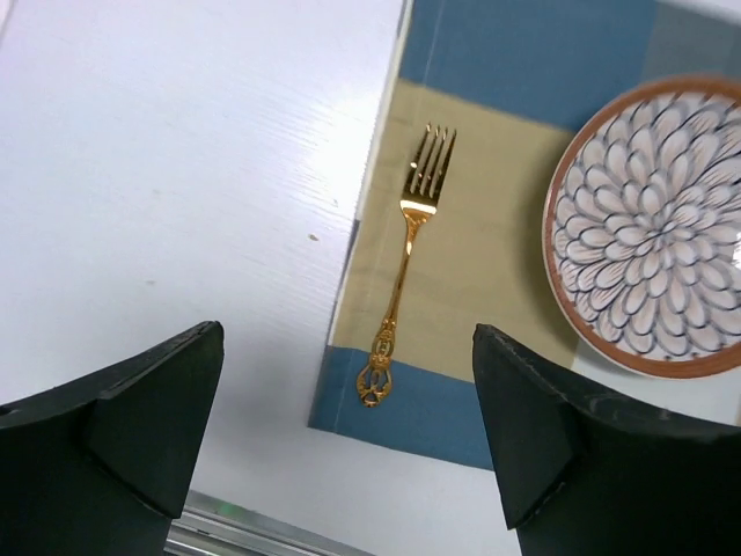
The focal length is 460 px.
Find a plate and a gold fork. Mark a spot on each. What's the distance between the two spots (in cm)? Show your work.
Plate: pixel (642, 219), depth ~ 33.3 cm
Gold fork: pixel (423, 185), depth ~ 32.8 cm
Gap across the image ~ 16.5 cm
Depth gap = 33.3 - 32.8 = 0.5 cm
Total distance = sqrt(gap across the image**2 + depth gap**2) = sqrt(16.5**2 + 0.5**2) = 16.5 cm
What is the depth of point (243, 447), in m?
0.335
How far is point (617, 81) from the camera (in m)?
0.331
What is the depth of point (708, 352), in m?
0.326
